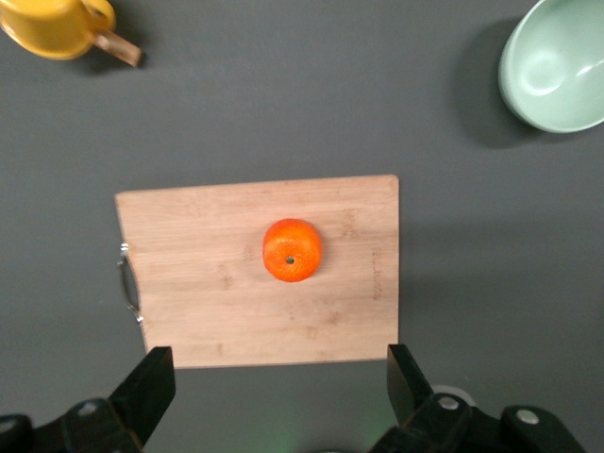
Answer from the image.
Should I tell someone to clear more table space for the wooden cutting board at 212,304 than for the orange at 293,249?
yes
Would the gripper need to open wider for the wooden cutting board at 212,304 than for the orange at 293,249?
yes
